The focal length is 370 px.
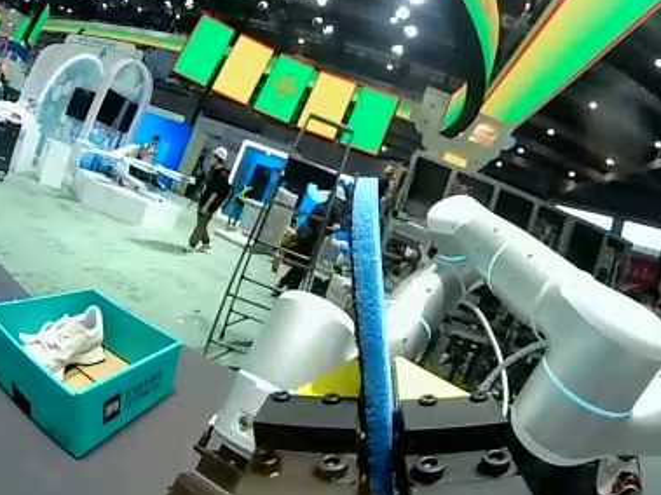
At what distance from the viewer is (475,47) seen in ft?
14.93

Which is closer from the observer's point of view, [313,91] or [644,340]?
[644,340]

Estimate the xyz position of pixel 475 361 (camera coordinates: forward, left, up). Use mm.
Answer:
(2309, -962, -800)

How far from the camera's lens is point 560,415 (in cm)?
27.7

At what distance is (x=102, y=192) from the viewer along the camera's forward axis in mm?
5102

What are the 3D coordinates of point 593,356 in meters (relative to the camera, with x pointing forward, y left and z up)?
(0.266, -0.236, -0.107)

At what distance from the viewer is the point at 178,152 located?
6.92 meters

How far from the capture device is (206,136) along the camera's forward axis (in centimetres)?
716.0

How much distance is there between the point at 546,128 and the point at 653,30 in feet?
10.67

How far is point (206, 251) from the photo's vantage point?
5.91m

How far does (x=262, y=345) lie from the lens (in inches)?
14.92

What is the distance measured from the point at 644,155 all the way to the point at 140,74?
956.2 cm

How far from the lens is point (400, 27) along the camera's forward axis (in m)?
5.42

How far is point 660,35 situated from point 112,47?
8747 mm

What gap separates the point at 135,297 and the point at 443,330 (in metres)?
2.75

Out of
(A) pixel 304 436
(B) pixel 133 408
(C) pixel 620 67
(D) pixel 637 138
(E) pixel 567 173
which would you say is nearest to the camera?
(A) pixel 304 436

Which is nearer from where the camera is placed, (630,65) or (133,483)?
(133,483)

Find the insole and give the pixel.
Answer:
(368, 314)
